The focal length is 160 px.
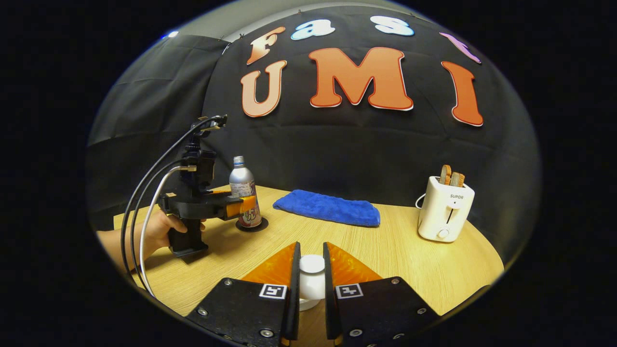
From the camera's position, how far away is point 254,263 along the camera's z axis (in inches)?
9.12

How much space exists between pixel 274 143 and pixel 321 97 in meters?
0.289

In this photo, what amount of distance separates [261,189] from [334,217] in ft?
1.287

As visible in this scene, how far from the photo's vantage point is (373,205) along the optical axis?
512 millimetres

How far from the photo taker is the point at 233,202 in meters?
0.246

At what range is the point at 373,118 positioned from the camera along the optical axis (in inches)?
17.00

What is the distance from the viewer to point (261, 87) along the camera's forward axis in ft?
1.945

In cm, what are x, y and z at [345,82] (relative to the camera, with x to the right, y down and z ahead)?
(12.5, -37.6, 43.0)

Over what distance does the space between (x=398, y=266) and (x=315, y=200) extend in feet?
1.164

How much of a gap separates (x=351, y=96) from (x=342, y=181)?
343 mm

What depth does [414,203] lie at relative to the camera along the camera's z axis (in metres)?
0.456

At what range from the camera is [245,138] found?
0.692 meters

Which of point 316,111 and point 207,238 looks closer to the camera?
point 207,238

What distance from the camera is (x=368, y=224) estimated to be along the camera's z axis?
0.373m

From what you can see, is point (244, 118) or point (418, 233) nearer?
point (418, 233)

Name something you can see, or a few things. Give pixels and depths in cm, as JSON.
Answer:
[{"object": "blue towel", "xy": [328, 207], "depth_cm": 46.2}, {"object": "wooden table", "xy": [395, 250], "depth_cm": 25.8}]

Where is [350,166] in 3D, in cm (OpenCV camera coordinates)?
(14.1, -4.2, 51.9)
